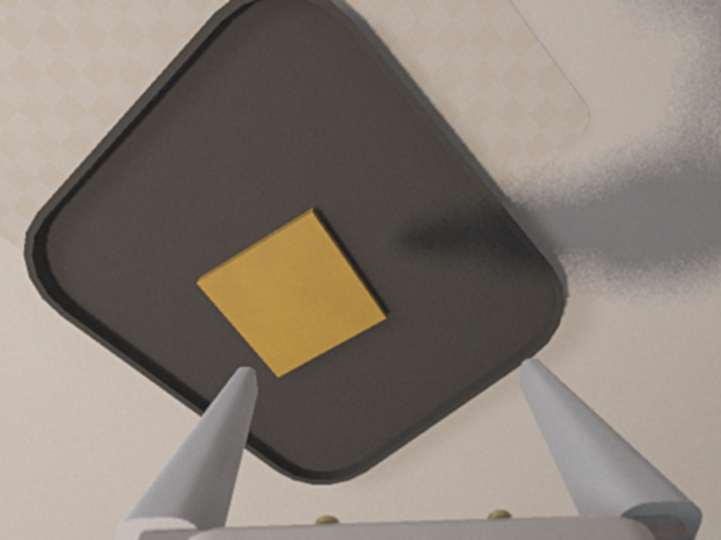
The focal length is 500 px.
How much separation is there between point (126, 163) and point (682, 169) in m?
0.29

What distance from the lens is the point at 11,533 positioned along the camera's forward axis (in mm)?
360

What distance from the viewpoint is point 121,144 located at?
0.798 ft

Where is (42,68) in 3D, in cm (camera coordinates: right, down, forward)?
(-14.8, -9.4, 23.0)

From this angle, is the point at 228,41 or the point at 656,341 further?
the point at 656,341

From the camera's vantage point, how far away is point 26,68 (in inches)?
9.05

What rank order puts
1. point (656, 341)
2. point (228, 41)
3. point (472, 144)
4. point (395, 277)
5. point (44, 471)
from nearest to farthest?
point (228, 41)
point (472, 144)
point (395, 277)
point (656, 341)
point (44, 471)

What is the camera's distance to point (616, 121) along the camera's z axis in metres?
0.25

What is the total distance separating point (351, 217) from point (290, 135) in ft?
0.17

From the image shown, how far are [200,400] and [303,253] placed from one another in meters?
0.12

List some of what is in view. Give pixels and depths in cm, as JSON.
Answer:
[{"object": "tile", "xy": [293, 294], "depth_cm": 27.4}, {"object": "tray", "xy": [252, 169], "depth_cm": 25.1}]

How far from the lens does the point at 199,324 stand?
11.32 inches

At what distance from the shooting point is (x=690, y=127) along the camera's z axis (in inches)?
10.03

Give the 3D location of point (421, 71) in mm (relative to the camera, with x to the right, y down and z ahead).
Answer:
(29, -95, 237)

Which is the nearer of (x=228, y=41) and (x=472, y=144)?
(x=228, y=41)

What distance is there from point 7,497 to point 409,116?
0.37 metres

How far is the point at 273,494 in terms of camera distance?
35.4 cm

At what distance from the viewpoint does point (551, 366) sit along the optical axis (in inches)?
12.43
